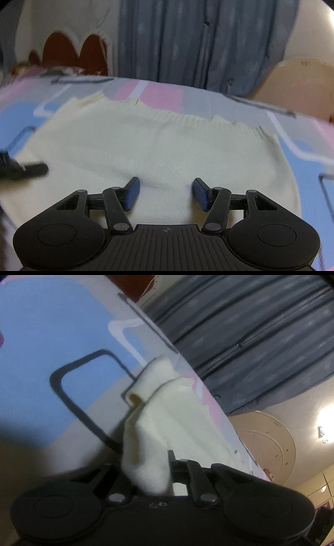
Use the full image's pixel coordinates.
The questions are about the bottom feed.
1. how far apart the bedsheet at pixel column 52, row 337 and the cream garment at pixel column 167, row 420
About 161 mm.
2. Please tell me whether pixel column 56, row 438 or the bedsheet at pixel column 52, row 337 is farther from the camera.
The bedsheet at pixel column 52, row 337.
3. the depth at the cream garment at pixel column 167, row 420?
About 180 mm.
4. Relative to the camera, is pixel column 129, row 334 farther off than pixel column 209, row 308?
No.
5. Estimate the distance from the camera to pixel column 179, row 329.
About 1047 mm.
6. Under 100 mm from the camera, pixel column 141, row 336?
No.
7. Q: distance between pixel column 209, row 308 and pixel column 179, row 329?
About 299 mm.
